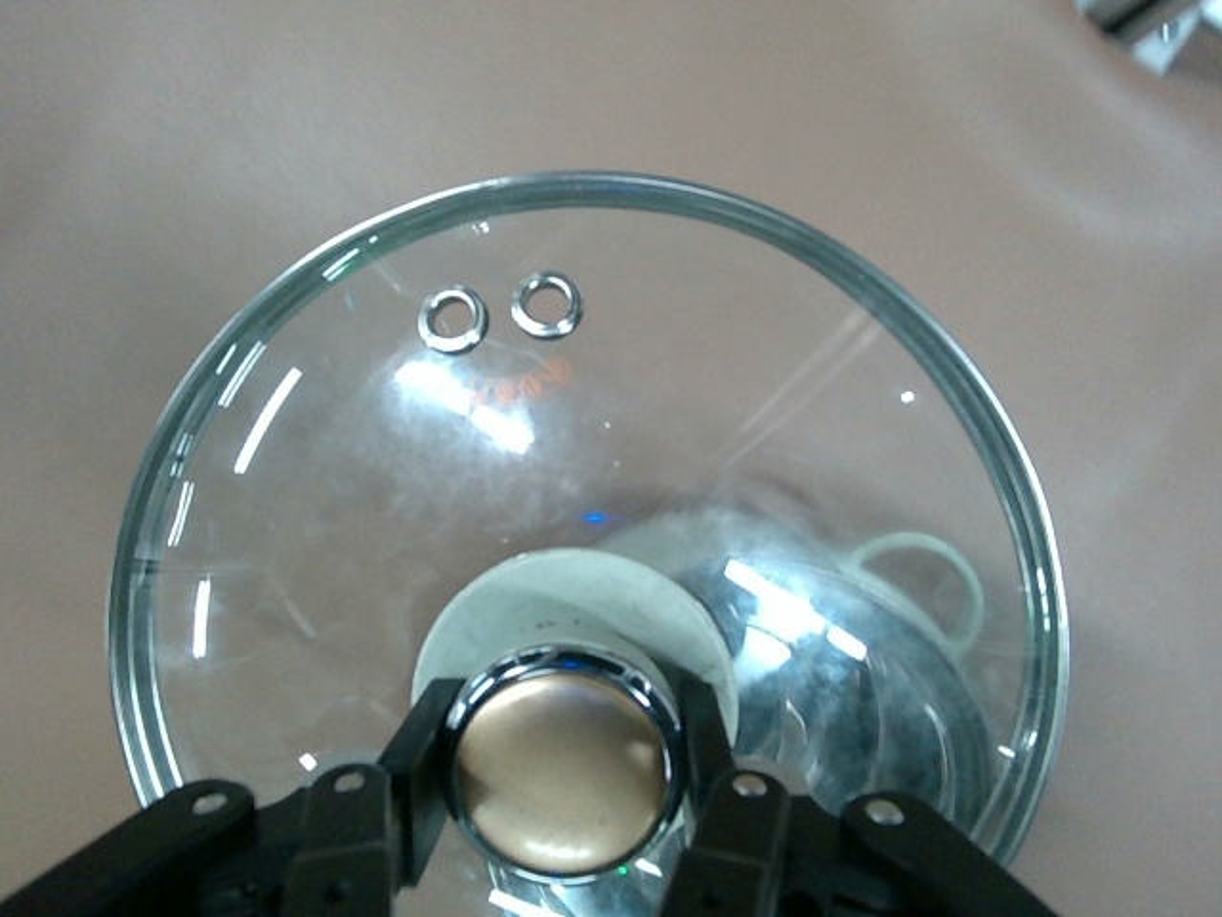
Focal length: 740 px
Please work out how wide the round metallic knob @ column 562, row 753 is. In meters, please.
0.037 m
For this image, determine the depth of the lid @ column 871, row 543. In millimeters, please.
197 mm
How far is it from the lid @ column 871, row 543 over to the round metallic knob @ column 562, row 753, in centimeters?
10.9 cm
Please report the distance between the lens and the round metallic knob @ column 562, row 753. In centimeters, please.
12.5 cm
